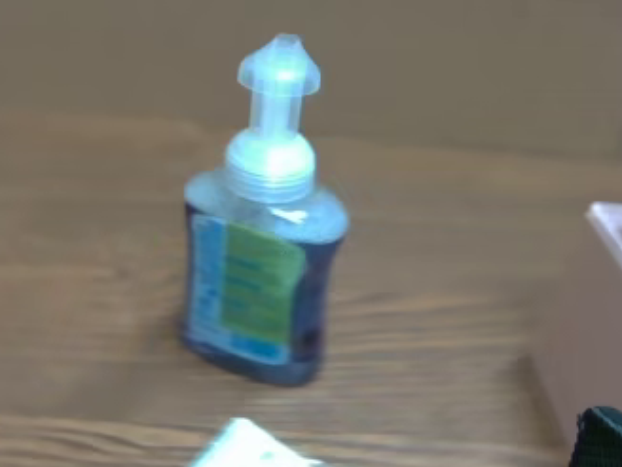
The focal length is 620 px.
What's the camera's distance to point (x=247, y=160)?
0.276m

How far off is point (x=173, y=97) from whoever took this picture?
0.590m

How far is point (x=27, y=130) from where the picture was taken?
0.542m

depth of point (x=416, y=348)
0.368m

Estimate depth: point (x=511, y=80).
0.602m

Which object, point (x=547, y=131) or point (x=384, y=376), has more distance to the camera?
point (x=547, y=131)

